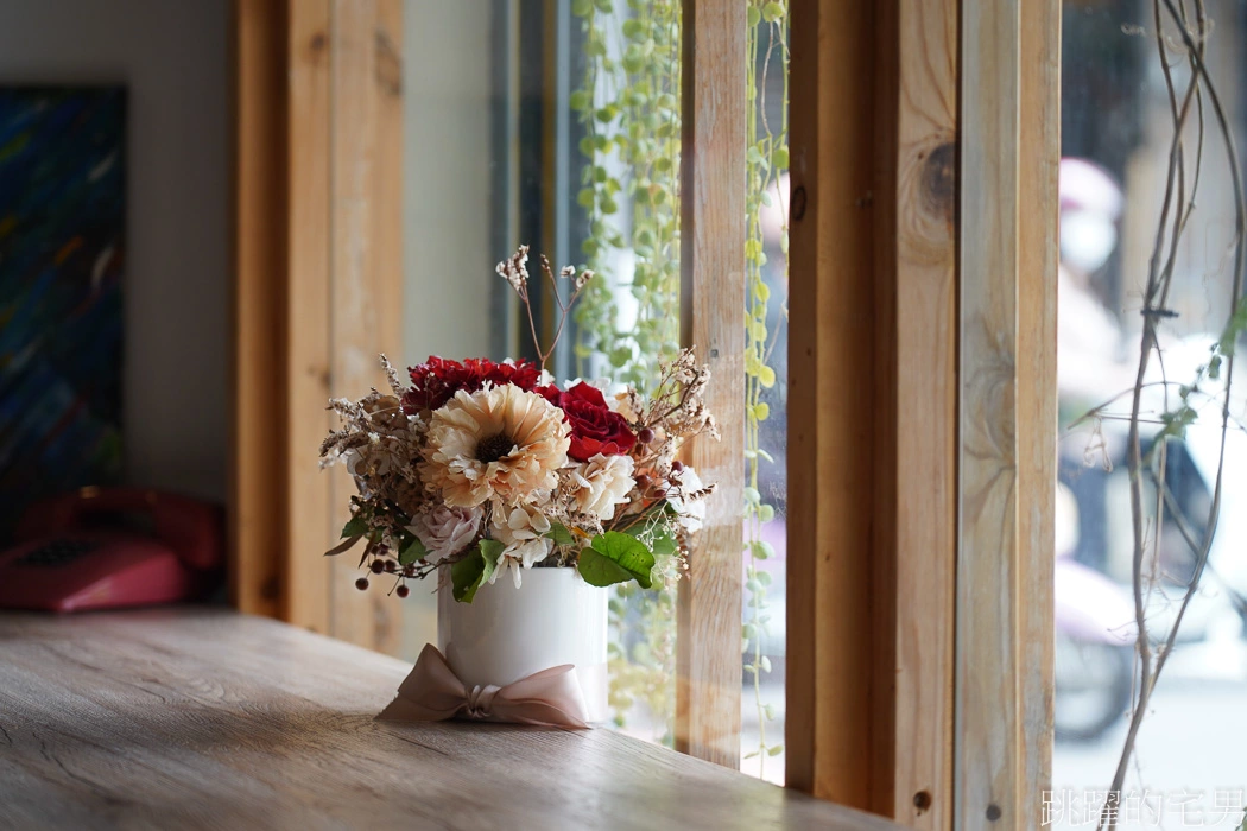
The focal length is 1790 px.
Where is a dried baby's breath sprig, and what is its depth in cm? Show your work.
Location: (521, 290)
Opposite edges: (521, 246), (557, 344)
Apparent size = √((557 - 521)² + (344 - 246)²) = 104 px
True size ≈ 6.7 cm
Distance = focal length · true size / apparent size = 1790 · 6.7 / 104 = 115.3 cm
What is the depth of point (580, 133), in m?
1.372
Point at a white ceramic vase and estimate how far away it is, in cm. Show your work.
Location: (527, 632)
Opposite edges: (438, 622), (605, 639)
Apparent size = √((605 - 438)² + (639 - 622)²) = 168 px
True size ≈ 10.5 cm
Distance = focal length · true size / apparent size = 1790 · 10.5 / 168 = 111.9 cm
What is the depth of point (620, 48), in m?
1.311
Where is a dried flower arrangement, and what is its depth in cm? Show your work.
Location: (523, 467)
Opposite edges: (321, 462), (717, 436)
Apparent size = √((717 - 321)² + (462 - 436)²) = 397 px
True size ≈ 24.2 cm
Distance = focal length · true size / apparent size = 1790 · 24.2 / 397 = 109.1 cm
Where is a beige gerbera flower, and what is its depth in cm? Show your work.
Location: (495, 448)
Opposite edges: (421, 467), (568, 432)
Apparent size = √((568 - 421)² + (467 - 432)²) = 151 px
True size ≈ 8.9 cm
Distance = focal length · true size / apparent size = 1790 · 8.9 / 151 = 105.5 cm
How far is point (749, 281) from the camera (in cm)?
114.2
